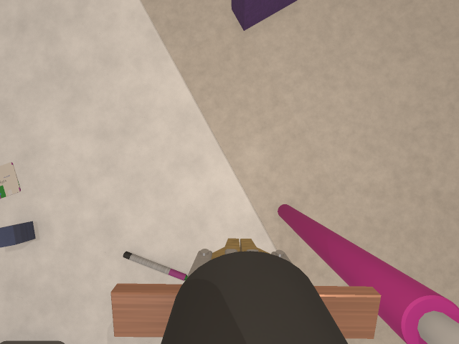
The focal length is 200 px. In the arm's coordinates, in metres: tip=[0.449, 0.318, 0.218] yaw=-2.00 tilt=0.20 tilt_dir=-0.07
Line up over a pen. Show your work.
Pen: at (155, 266)
Spot straight below the gripper: (239, 206)
Error right in the picture ≈ -0.132 m
Error up in the picture ≈ -0.098 m
Picture right, in the arm's axes = (cos(yaw), sin(yaw)) = (cos(-2.00), sin(-2.00)) = (-0.416, -0.909)
Picture up, in the arm's axes = (-sin(yaw), cos(yaw)) = (0.909, -0.416)
Move = error right * picture right + error up * picture up = -0.132 * (-0.416, -0.909) + (-0.098) * (0.909, -0.416) = (-0.034, 0.161) m
Target = tip + move = (0.449, 0.318) + (-0.034, 0.161) = (0.415, 0.479) m
Length of the move = sqrt((-0.034)^2 + 0.161^2) = 0.165 m
Lined up to begin with (within 0.02 m)? 0.165 >= 0.02, so no
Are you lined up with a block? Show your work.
Block: at (16, 233)
Spot straight below the gripper: (239, 206)
Error right in the picture ≈ -0.349 m
Error up in the picture ≈ -0.050 m
Picture right, in the arm's axes = (cos(yaw), sin(yaw)) = (cos(-2.00), sin(-2.00)) = (-0.416, -0.909)
Picture up, in the arm's axes = (-sin(yaw), cos(yaw)) = (0.909, -0.416)
Move = error right * picture right + error up * picture up = -0.349 * (-0.416, -0.909) + (-0.050) * (0.909, -0.416) = (0.100, 0.338) m
Target = tip + move = (0.449, 0.318) + (0.100, 0.338) = (0.549, 0.656) m
Length of the move = sqrt(0.100^2 + 0.338^2) = 0.352 m
Lined up (within 0.02 m)? 0.352 >= 0.02, so no
